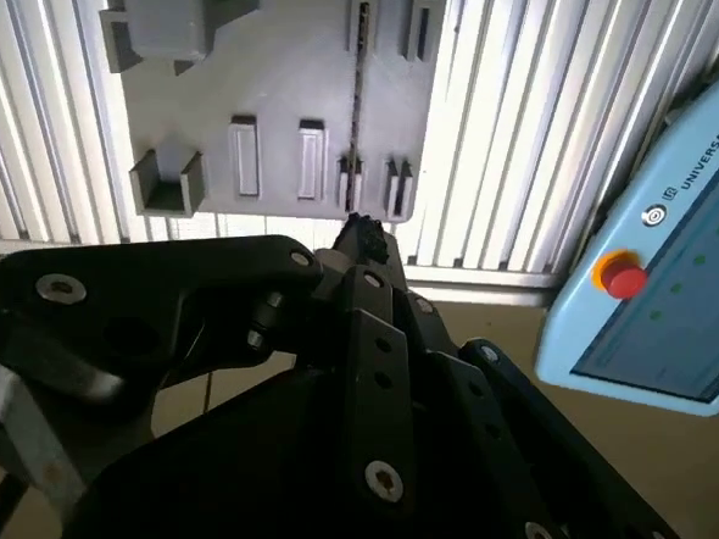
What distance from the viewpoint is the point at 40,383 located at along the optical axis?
2.55 inches

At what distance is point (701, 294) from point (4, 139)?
55.3 centimetres

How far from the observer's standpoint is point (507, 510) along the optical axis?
0.07 meters

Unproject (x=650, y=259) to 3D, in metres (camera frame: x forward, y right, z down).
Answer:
(0.368, 0.222, -0.008)

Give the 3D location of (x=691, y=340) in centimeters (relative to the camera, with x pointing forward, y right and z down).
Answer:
(42.5, 29.3, 6.3)

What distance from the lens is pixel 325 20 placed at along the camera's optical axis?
11.86 inches

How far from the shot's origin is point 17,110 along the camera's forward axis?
0.33 m

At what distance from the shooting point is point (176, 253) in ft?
0.30

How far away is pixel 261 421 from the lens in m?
0.07

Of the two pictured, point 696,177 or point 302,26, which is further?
point 696,177

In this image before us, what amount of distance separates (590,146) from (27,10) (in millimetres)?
395

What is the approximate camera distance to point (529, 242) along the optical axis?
407 millimetres

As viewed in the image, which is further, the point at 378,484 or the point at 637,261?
the point at 637,261

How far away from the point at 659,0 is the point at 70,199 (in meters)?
0.44

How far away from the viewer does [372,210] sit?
372 mm

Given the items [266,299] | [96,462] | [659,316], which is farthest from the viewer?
[659,316]

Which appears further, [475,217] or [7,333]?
[475,217]

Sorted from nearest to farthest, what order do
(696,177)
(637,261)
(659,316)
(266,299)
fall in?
1. (266,299)
2. (696,177)
3. (637,261)
4. (659,316)

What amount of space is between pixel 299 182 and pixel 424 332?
10.28 inches

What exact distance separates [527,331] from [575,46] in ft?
0.86

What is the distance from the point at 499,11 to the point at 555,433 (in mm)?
295

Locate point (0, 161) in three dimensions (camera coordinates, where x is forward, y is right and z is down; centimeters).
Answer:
(34.9, -26.5, -8.0)

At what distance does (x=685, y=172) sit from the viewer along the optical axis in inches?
13.09
